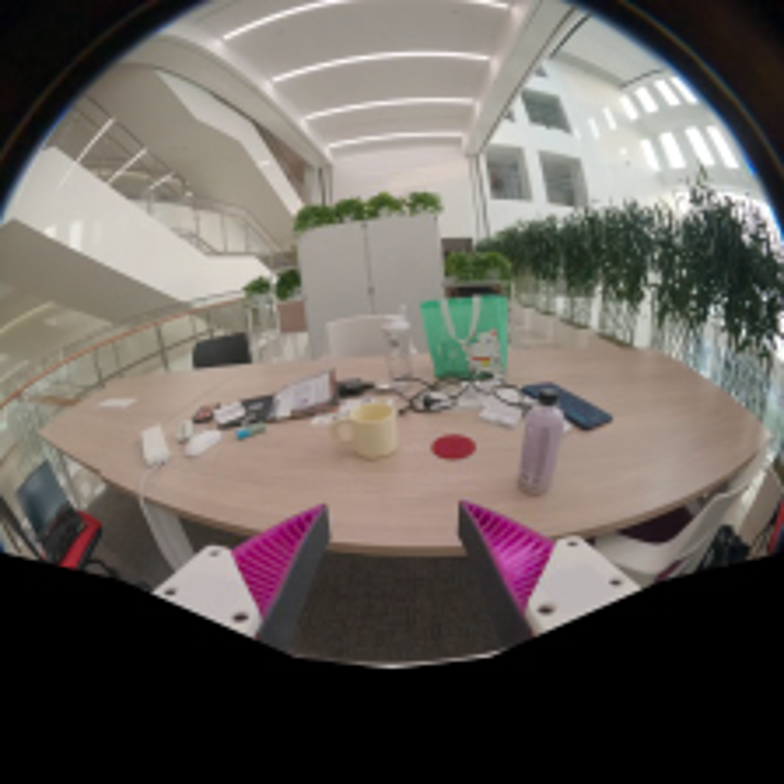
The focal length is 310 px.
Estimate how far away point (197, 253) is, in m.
3.907
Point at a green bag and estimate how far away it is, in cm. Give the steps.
Position in the image: (463, 334)
Edges: (428, 336), (505, 336)
Apparent span = 505 - 428 = 77 px
True span ~ 24.9 cm
Depth = focal length * true span / apparent span = 310 * 24.9 / 77 = 100.2 cm
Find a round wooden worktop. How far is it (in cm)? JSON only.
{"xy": [614, 474], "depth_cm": 44.8}
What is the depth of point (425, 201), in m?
2.866
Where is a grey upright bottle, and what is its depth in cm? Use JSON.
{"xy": [540, 446], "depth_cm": 41.8}
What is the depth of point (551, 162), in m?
4.410
